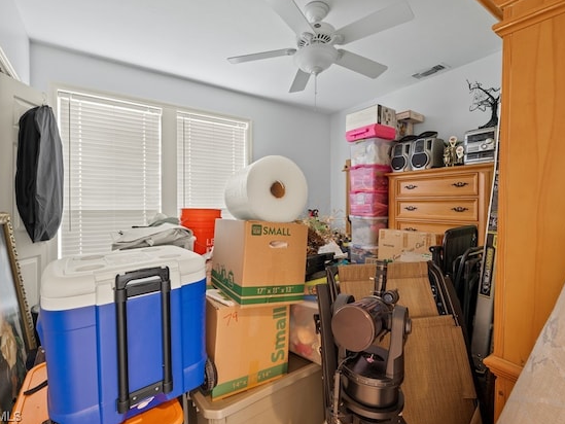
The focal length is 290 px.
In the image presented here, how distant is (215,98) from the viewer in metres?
3.60

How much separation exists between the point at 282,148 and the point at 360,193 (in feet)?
4.54

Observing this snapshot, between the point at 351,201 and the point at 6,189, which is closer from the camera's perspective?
the point at 6,189

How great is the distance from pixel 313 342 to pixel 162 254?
2.42 ft

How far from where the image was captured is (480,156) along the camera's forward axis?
2.68 m

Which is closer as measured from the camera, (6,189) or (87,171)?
(6,189)

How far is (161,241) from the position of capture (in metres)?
1.49

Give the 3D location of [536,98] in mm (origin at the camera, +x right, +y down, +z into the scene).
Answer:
(675, -302, 769)

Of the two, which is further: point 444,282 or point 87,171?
point 87,171

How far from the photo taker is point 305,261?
4.03 ft

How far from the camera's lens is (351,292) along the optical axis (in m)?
1.15

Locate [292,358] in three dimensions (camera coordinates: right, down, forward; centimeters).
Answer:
(5, 68, 135)

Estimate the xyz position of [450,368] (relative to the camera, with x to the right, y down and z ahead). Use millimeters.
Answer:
(617, 578, 1071)

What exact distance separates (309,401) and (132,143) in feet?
10.0

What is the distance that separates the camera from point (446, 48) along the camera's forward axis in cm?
274

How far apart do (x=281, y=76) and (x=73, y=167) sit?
239 cm

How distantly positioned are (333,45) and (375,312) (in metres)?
2.16

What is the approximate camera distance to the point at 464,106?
3113 millimetres

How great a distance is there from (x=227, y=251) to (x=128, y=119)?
105 inches

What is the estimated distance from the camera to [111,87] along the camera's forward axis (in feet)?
9.75

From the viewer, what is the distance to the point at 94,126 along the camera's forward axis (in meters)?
2.95

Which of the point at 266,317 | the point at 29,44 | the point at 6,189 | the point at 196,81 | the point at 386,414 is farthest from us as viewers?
the point at 196,81

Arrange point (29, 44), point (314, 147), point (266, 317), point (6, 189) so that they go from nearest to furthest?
point (266, 317) → point (6, 189) → point (29, 44) → point (314, 147)
